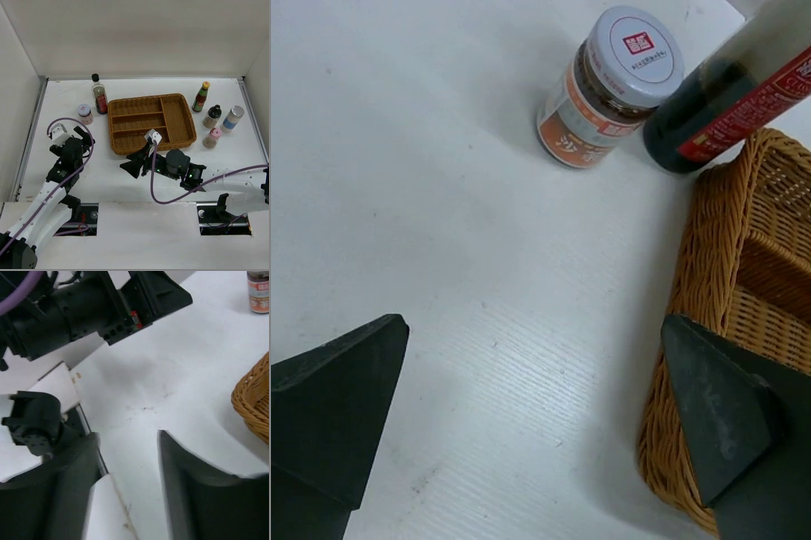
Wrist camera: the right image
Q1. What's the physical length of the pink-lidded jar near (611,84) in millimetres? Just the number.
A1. 108

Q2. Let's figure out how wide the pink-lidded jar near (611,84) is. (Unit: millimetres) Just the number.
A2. 58

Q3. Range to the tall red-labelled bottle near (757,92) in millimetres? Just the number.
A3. 275

